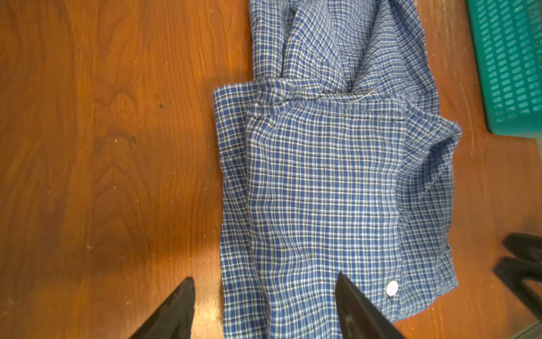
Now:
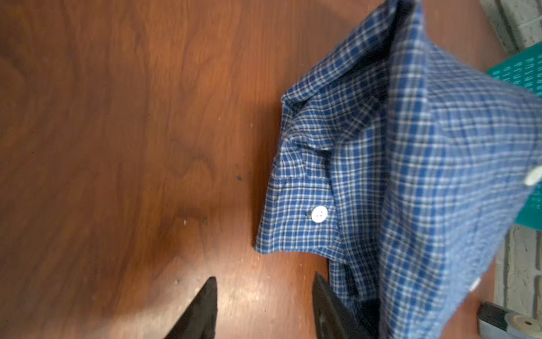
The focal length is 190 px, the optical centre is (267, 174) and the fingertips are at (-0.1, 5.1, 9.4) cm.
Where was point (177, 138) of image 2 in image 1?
[101, 78]
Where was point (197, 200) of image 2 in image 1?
[124, 124]
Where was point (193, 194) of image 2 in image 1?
[120, 119]
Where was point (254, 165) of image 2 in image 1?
[174, 94]
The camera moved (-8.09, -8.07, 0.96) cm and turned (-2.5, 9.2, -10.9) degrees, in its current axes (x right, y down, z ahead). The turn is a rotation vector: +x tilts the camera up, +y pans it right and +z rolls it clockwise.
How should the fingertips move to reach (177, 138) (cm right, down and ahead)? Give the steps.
Match in image 1: (101, 78)
Lens distortion: small
With the camera's turn undone = (101, 78) rotated by (2.5, -9.2, 10.9) degrees = (60, 10)
Parallax in y = 10 − 138 = -128 px
Pixels from centre = 10 − 174 = -164 px
Depth = (focal length × move down − pixels from centre × move ahead) / parallax = (190 × (-8.07) − (-164) × 0.96) / (-128) = (-1533.3 − (-157.44)) / (-128) = -1375.86 / (-128) = 10.7 cm
Right of the camera = (x − centre x) × depth / focal length = (177 − 267) × 10.7 / 190 = -5.1 cm
Down from the camera = (y − centre y) × depth / focal length = (138 − 174) × 10.7 / 190 = -2.0 cm
From the fingertips = (right, down, depth) − fingertips = (-5.1, -2.0, 10.7) − (-0.1, 5.1, 9.4) = (-5.0, -7.1, 1.3) cm
Would closing now pinch that exact spot? no
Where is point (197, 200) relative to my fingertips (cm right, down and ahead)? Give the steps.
Match in image 1: (124, 124)
Lens distortion: small
With the camera's turn undone = (124, 124) rotated by (2.5, -9.2, 10.9) degrees = (82, 73)
Parallax in y = 73 − 200 = -127 px
Pixels from centre = 73 − 174 = -101 px
Depth = (focal length × move down − pixels from centre × move ahead) / parallax = (190 × (-8.07) − (-101) × 0.96) / (-127) = (-1533.3 − (-96.96)) / (-127) = -1436.34 / (-127) = 11.3 cm
Right of the camera ≈ -4.1 cm
Down from the camera ≈ 1.4 cm
From the fingertips = (right, down, depth) − fingertips = (-4.1, 1.4, 11.3) − (-0.1, 5.1, 9.4) = (-4.0, -3.7, 1.9) cm
Would closing now pinch that exact spot? no
